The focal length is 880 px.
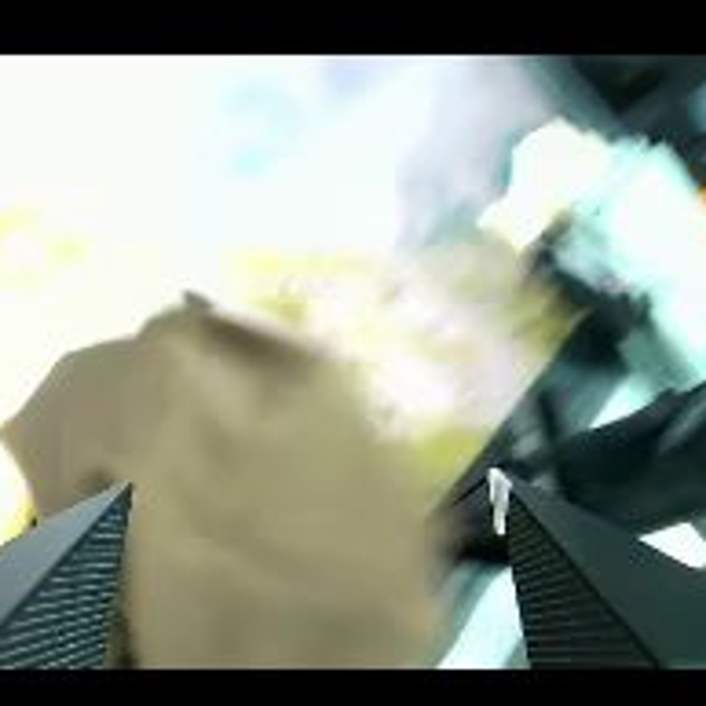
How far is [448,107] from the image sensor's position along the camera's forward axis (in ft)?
3.159

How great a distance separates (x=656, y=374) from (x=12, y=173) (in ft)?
2.099

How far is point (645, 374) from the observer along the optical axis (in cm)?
91.0

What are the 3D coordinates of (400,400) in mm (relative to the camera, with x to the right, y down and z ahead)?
(40, 40, 746)

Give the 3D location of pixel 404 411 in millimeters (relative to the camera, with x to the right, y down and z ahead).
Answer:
(43, 49, 744)

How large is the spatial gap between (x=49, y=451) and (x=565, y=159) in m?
0.621

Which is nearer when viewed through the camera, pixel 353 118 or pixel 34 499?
pixel 34 499

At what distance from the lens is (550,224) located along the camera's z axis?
2.873 ft

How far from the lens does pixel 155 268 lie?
662 mm

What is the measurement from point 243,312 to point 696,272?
0.492m

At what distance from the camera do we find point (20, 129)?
64.6cm

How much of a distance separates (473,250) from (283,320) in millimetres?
258

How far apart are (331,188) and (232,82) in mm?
130

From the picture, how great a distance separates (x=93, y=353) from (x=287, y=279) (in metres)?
0.199

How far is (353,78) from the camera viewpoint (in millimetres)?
890

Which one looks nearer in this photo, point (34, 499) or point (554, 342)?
point (34, 499)

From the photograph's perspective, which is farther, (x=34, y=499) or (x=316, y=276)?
(x=316, y=276)

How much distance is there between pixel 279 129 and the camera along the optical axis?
801mm

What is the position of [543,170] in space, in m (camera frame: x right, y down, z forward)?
(0.197, -0.190, 0.929)

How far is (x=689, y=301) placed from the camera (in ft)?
2.919

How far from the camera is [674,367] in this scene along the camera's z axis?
2.956 feet
